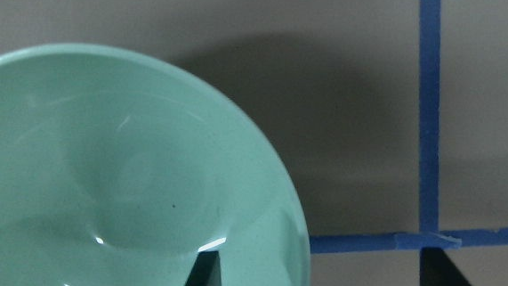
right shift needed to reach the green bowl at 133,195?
No.
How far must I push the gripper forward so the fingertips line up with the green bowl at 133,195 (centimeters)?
4.2 cm.
